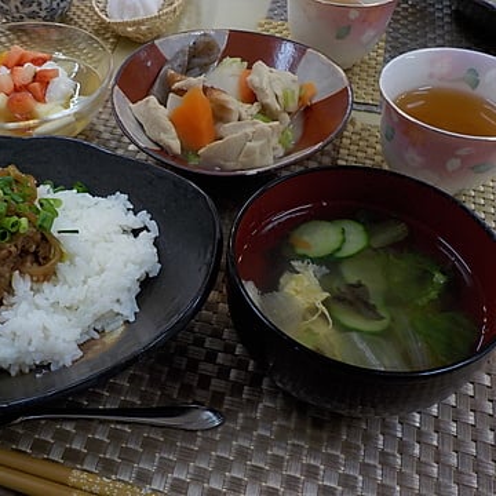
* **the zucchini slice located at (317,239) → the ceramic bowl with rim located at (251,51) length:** 19.1 cm
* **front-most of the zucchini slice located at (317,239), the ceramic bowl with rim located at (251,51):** the zucchini slice
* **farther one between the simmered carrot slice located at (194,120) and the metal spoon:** the simmered carrot slice
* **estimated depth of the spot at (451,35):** 77.4 cm
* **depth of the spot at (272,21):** 78.7 cm
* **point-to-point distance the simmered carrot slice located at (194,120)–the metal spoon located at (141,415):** 20.0 cm
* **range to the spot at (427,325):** 51.3 cm
